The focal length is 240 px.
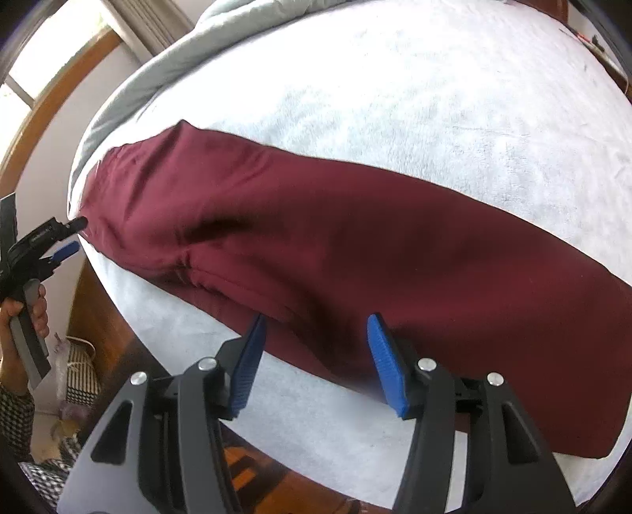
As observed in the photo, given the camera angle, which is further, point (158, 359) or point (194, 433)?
point (158, 359)

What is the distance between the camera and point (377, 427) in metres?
0.159

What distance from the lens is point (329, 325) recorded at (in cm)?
15.8

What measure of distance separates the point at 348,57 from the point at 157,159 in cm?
32.9

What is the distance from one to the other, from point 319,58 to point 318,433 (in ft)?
1.662

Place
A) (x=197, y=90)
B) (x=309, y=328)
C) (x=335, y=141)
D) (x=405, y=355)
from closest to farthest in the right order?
(x=405, y=355) → (x=309, y=328) → (x=335, y=141) → (x=197, y=90)

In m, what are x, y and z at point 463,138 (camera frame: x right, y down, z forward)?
(0.135, -0.112, 0.170)

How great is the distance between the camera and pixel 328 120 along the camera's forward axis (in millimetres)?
227

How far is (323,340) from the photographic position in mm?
157

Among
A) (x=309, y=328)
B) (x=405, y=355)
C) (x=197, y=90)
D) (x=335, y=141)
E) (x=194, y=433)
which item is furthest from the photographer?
(x=197, y=90)

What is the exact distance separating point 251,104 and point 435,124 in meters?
0.251

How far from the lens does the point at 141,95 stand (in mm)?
447

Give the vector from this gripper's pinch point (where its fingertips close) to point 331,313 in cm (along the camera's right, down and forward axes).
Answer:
(0.9, -0.1, 2.9)

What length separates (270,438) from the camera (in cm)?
16.9

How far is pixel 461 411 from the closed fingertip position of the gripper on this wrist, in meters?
0.086

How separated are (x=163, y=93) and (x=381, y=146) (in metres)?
0.667

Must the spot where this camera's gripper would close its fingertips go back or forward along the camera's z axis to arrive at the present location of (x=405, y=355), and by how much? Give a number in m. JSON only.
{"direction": "back", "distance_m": 0.041}

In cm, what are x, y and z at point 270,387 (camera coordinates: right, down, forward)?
(-3.9, 10.7, 18.3)

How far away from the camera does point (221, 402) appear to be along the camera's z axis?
6.4 centimetres

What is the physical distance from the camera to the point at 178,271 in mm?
195

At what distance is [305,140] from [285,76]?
188 mm

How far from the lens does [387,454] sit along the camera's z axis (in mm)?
150

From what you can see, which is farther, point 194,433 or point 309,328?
point 309,328

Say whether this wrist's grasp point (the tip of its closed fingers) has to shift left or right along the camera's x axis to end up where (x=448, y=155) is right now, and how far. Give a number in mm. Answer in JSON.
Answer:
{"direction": "right", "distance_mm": 111}

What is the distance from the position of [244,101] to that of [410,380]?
392mm

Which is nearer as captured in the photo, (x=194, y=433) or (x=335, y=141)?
(x=194, y=433)

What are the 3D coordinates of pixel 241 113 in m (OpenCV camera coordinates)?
(-0.106, -0.210, 0.286)
